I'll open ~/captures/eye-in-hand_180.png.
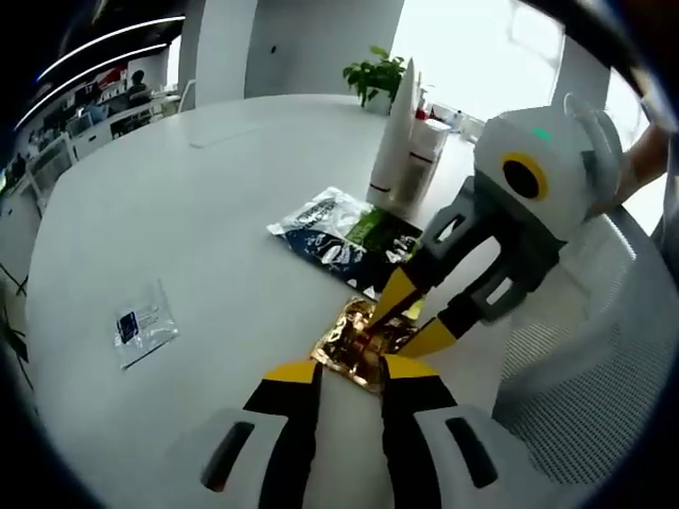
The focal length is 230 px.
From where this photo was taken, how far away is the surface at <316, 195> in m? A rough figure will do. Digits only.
0.27

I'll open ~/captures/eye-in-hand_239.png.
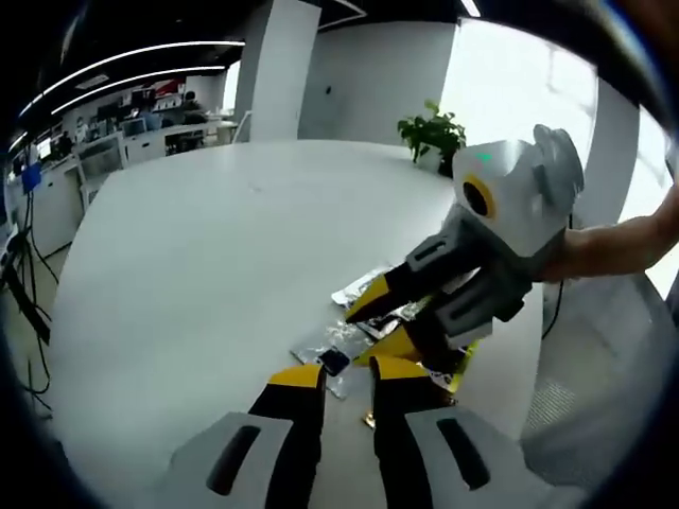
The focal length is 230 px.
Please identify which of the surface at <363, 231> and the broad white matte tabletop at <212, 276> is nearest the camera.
broad white matte tabletop at <212, 276>

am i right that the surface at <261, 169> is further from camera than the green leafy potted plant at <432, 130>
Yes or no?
No

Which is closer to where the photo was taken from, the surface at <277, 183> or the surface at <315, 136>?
surface at <277, 183>

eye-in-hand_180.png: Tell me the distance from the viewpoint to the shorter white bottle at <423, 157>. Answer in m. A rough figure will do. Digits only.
0.22

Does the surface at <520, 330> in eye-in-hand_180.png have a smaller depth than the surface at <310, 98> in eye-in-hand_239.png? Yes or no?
Yes

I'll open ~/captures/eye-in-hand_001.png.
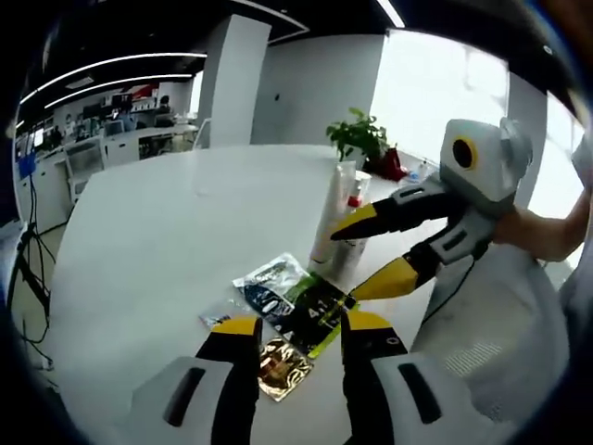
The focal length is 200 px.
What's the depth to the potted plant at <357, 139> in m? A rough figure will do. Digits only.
0.97

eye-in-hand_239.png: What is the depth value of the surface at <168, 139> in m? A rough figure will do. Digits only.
2.10

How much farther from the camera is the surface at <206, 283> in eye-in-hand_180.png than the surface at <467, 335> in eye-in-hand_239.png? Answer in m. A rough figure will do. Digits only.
0.04

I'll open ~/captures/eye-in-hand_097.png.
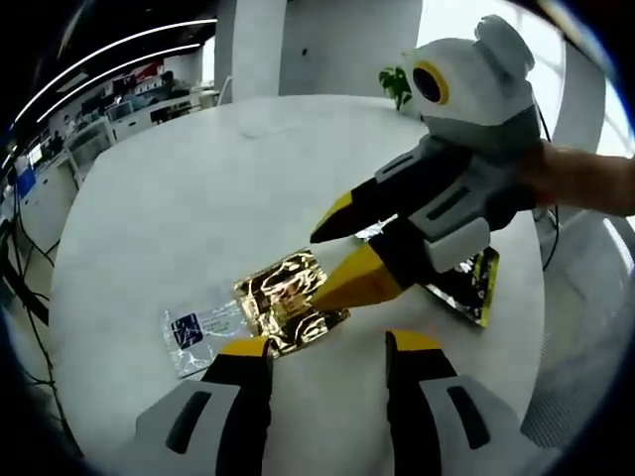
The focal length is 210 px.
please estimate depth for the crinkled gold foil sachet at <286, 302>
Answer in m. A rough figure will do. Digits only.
0.14

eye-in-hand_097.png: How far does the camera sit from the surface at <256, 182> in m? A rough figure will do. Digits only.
0.25

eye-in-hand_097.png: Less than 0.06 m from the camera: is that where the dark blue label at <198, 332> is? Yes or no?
No

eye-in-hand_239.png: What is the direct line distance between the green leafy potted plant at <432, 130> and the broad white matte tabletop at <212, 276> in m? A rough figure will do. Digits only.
1.05

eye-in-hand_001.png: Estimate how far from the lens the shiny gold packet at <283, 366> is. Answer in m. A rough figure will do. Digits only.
0.18

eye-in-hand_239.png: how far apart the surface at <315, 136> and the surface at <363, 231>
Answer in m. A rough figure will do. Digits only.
3.41

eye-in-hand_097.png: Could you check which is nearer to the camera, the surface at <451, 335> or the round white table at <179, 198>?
surface at <451, 335>

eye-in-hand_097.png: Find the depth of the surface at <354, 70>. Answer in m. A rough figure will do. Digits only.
2.11

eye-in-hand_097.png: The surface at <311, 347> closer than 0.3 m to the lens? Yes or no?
Yes

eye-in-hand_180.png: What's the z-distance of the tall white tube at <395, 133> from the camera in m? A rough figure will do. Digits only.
0.20

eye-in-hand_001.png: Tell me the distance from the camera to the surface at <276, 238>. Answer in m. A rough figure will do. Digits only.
0.39

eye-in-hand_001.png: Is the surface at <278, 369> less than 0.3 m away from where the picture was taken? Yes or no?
Yes

